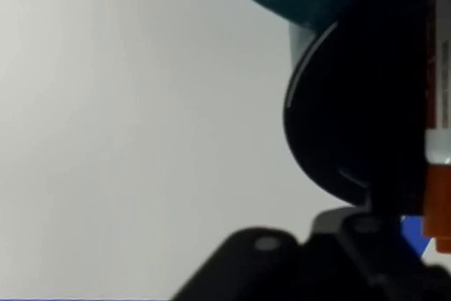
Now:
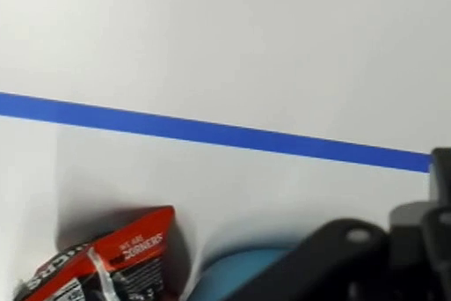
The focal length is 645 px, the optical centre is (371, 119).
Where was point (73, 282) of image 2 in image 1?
out of view
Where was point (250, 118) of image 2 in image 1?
[51, 290]
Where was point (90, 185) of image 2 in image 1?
out of view
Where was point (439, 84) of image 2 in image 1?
hidden
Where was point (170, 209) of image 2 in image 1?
out of view
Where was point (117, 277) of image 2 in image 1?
out of view
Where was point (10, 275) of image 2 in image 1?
out of view
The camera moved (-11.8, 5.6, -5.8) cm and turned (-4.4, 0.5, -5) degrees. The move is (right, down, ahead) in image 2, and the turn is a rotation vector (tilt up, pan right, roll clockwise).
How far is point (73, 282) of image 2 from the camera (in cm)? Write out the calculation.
In image 1: out of view, so can't triangulate
Estimated depth ~ 49.0 cm
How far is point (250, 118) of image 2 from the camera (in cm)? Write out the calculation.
In image 1: (51, 290)
Lens distortion: small
Corrected for the turn = (51, 290) rotated by (4.4, -0.5, 5) degrees = (38, 210)
Shift in x = 38 - 250 = -212 px
Pixels from centre = 38 - 371 = -333 px
Depth = (focal length * move right - pixels from centre * move ahead) / shift = (645 * (-11.8) - (-333) * (-5.8)) / (-212) = (-7611 - 1931.4) / (-212) = -9542.4 / (-212) = 45.0 cm
